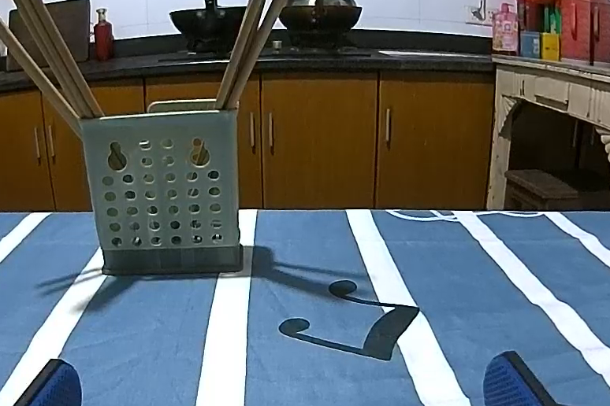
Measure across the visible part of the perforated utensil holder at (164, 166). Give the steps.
True span ≈ 12.5 cm
Edges: (90, 191), (237, 185)
Apparent span = √((237 − 90)² + (191 − 185)²) = 147 px
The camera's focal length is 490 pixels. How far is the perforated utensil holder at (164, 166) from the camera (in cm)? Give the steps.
Distance from the camera = focal length × true span / apparent span = 490 × 12.5 / 147 = 41.7 cm
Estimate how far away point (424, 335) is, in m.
0.327
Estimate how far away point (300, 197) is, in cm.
162.7
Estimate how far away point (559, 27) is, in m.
1.744
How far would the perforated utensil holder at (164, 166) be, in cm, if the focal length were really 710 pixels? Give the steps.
Distance from the camera = focal length × true span / apparent span = 710 × 12.5 / 147 = 60.4 cm
